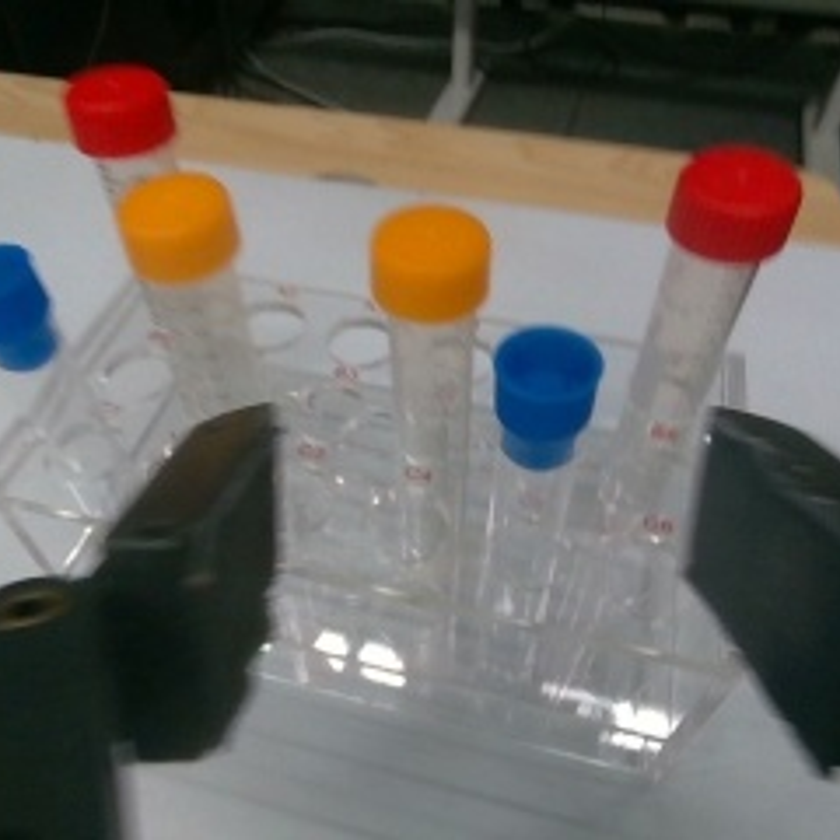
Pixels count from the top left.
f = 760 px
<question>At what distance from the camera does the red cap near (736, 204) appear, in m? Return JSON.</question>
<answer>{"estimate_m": 0.126}</answer>
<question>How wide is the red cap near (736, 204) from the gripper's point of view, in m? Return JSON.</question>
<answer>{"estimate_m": 0.020}</answer>
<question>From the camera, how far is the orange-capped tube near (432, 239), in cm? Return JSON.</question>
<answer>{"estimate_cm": 12.7}</answer>
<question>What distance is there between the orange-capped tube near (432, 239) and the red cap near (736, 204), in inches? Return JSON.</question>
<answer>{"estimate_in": 2.0}</answer>
